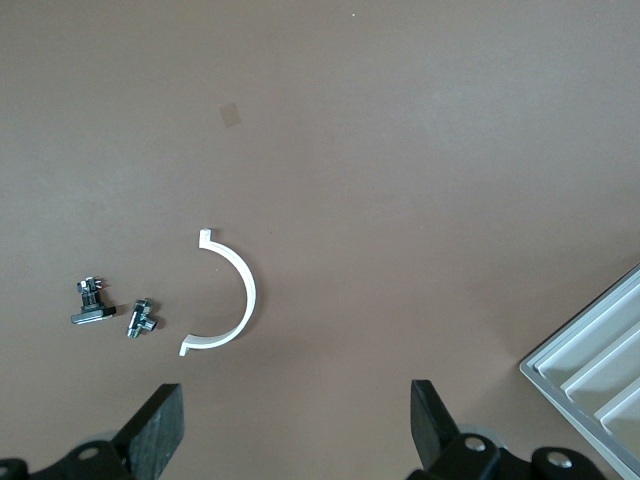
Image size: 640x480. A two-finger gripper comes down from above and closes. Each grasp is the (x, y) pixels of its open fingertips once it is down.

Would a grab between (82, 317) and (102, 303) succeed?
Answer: No

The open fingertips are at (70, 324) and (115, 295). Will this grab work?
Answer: Yes

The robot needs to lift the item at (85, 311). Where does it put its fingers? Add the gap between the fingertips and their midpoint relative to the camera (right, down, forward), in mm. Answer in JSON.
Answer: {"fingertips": [[80, 278], [104, 321]], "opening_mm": 75, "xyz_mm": [-350, 85, 584]}

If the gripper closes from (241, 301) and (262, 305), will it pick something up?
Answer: Yes

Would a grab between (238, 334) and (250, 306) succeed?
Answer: No

